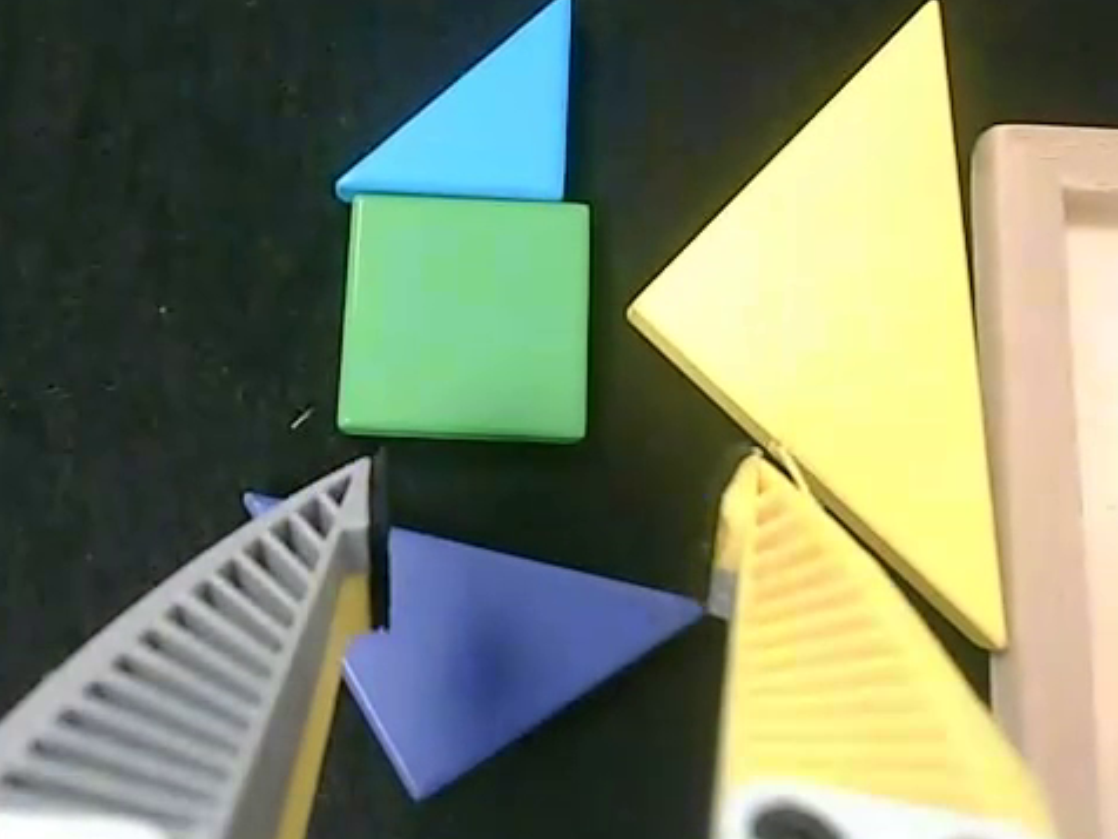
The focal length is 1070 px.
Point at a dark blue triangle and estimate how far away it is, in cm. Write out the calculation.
Position in the image: (494, 649)
Endpoints: (450, 541), (561, 710)
Size in pixels = √((561 − 450)² + (710 − 541)²) = 202 px
Real size ≈ 2.7 cm
Depth = focal length × real size ÷ size in pixels = 1070 × 2.7 ÷ 202 = 14.3 cm
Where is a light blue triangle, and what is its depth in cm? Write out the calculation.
Position in the image: (485, 123)
Endpoints: (448, 88), (540, 198)
Size in pixels = √((540 − 448)² + (198 − 88)²) = 143 px
Real size ≈ 2.3 cm
Depth = focal length × real size ÷ size in pixels = 1070 × 2.3 ÷ 143 = 17.2 cm
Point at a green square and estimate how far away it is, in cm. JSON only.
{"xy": [466, 313], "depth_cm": 15.4}
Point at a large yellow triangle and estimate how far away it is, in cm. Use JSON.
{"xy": [846, 309], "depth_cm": 15.6}
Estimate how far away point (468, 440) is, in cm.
16.4
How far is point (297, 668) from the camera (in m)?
0.097
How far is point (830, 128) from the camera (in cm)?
16.0
